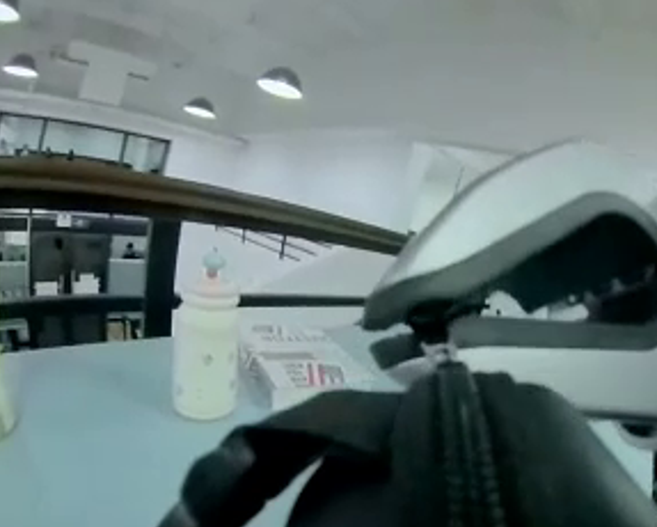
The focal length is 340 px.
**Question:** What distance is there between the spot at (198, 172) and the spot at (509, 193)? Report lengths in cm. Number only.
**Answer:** 751.6

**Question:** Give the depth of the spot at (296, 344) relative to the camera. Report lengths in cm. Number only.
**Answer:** 64.5

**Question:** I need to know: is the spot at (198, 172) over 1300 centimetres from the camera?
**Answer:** nope

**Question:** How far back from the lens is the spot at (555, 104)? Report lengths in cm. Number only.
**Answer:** 307.4

